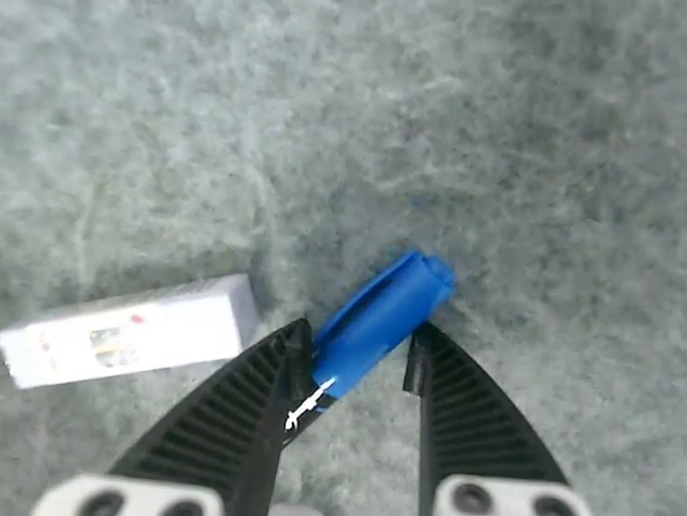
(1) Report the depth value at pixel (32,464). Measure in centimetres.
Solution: Around 14.8 centimetres.
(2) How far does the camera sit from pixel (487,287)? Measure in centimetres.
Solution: Roughly 12.1 centimetres.
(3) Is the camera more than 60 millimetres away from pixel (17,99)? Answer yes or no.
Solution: yes
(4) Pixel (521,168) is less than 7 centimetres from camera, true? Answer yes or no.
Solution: no
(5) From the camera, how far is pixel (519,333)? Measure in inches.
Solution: I'd estimate 4.8 inches.
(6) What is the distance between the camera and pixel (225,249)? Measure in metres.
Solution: Looks like 0.125 metres.
